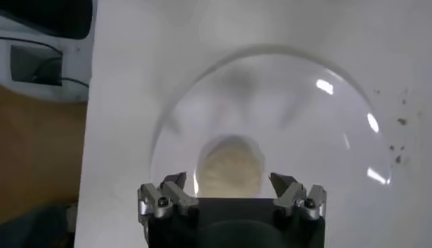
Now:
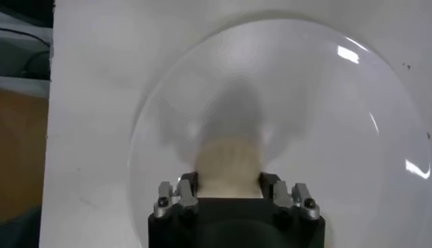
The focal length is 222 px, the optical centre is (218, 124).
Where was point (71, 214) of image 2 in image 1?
[100, 206]
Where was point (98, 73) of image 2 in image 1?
[126, 92]
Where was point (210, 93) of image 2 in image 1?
[216, 111]
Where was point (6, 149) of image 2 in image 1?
[10, 149]
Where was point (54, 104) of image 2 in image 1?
[89, 116]
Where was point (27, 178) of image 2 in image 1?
[29, 178]
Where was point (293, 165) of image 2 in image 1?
[281, 170]
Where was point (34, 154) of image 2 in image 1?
[38, 155]
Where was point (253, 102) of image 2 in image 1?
[250, 119]
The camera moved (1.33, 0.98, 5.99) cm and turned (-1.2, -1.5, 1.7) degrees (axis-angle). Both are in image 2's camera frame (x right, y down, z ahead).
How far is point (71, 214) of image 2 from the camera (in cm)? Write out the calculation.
In image 1: (100, 206)
Lens distortion: small
Without the rotation = (100, 206) rotated by (1.2, 1.5, -1.7) degrees = (111, 203)
Shift in x = 111 - 71 = 40 px
Pixels from centre = 111 - 218 = -107 px
Depth = (focal length × move right - pixels from centre × move ahead) / shift = (222 × 1.33 - (-107) × 5.99) / 40 = (295.26 - (-640.93)) / 40 = 936.19 / 40 = 23.4 cm
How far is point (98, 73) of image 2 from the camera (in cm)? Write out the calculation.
In image 1: (126, 92)
Lens distortion: small
Without the rotation = (126, 92) rotated by (1.2, 1.5, -1.7) degrees = (131, 90)
Shift in x = 131 - 98 = 33 px
Pixels from centre = 131 - 218 = -87 px
Depth = (focal length × move right - pixels from centre × move ahead) / shift = (222 × 1.33 - (-87) × 5.99) / 33 = (295.26 - (-521.13)) / 33 = 816.39 / 33 = 24.7 cm
